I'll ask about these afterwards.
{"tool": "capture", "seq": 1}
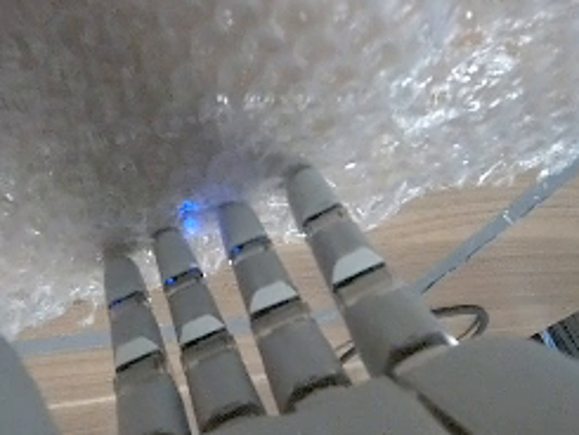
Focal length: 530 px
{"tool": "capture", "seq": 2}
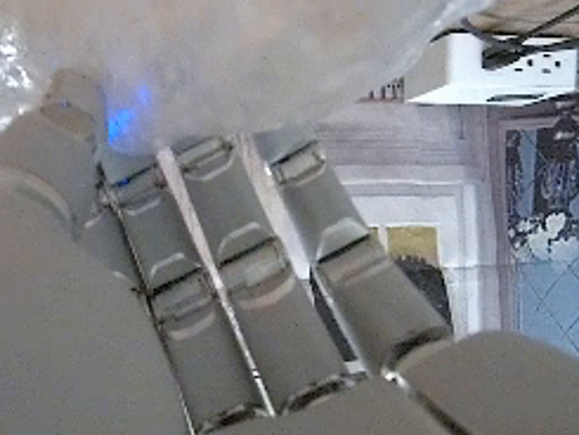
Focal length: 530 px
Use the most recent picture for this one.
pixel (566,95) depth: 0.666 m
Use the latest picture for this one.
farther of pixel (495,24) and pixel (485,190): Pixel (485,190)
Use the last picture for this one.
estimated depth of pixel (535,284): 0.666 m
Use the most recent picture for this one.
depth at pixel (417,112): 0.613 m
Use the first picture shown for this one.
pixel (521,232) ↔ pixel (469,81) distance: 0.144 m
